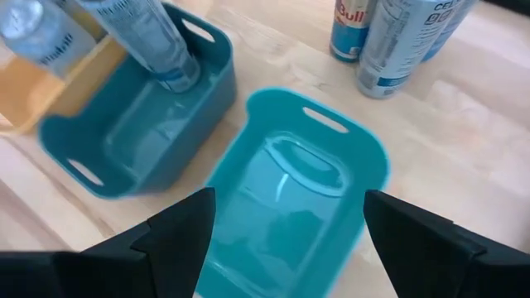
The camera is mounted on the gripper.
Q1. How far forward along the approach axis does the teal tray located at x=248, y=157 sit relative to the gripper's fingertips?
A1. 0.192m

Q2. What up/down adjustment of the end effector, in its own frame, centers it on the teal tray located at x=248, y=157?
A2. 0.060m down

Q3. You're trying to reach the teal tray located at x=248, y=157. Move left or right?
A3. left

